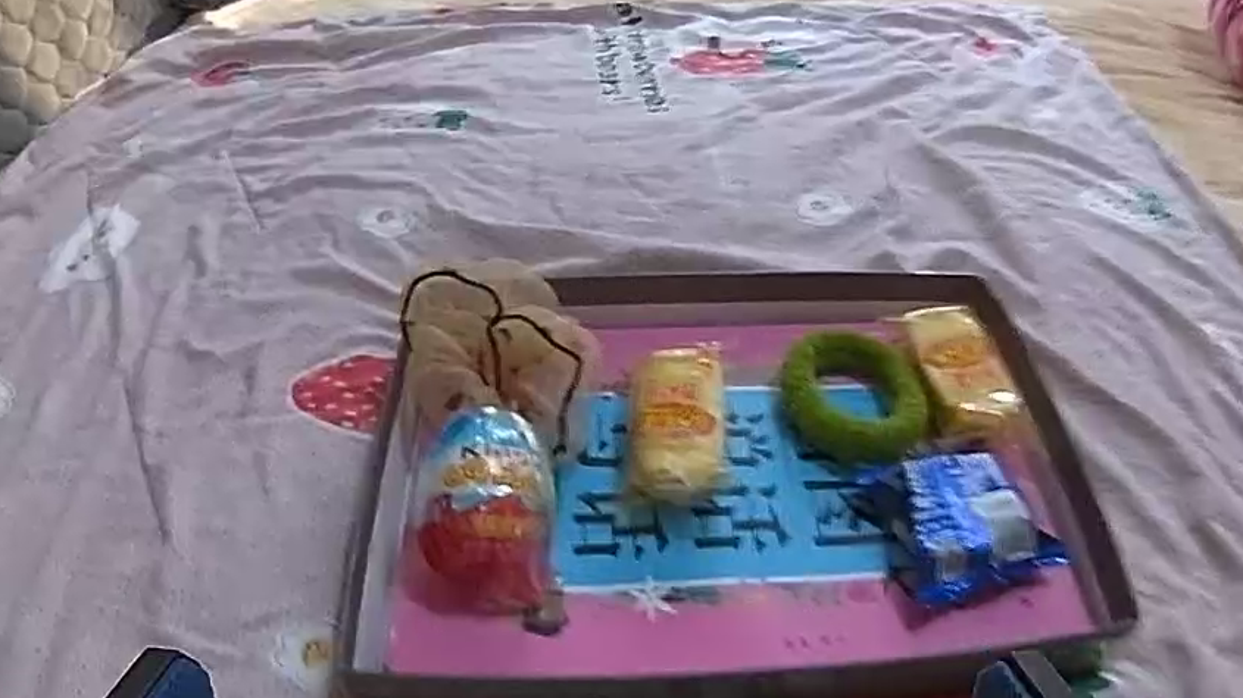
I need the width of the yellow rice-cracker packet at pixel column 675, row 385. Use inches. -> 1.6 in
How do the yellow rice-cracker packet at pixel column 675, row 385 and the blue snack packet at pixel column 970, row 538 compare, which is closer to the camera? -> the blue snack packet
